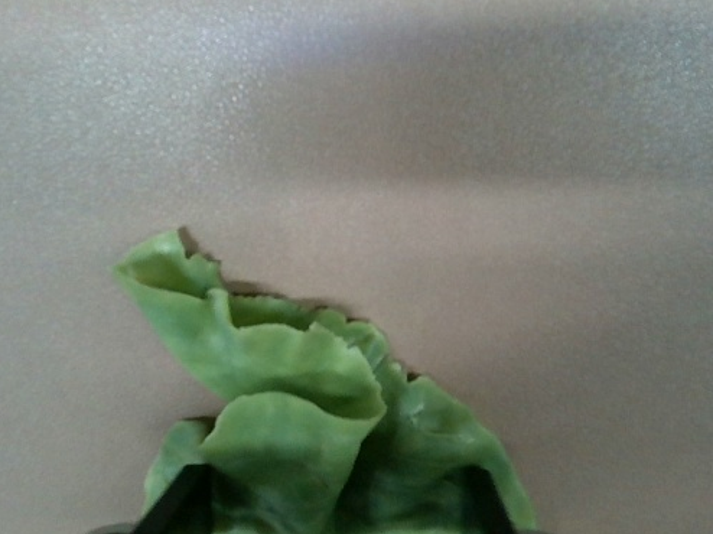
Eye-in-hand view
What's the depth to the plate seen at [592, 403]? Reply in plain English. The camera can't see the plate from here.
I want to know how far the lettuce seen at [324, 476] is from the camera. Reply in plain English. In camera coordinates, the lettuce seen at [324, 476] has a depth of 0.127 metres.
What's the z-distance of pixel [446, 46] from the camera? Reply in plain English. From the lens, pixel [446, 46] is about 0.116 metres away.
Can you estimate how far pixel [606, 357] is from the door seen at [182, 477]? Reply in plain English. I can't spot any door.
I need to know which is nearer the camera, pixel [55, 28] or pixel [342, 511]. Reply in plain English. Measured from the camera, the closer of pixel [55, 28] and pixel [342, 511] is pixel [55, 28].
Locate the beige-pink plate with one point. I can't tell, because I don't see any beige-pink plate.
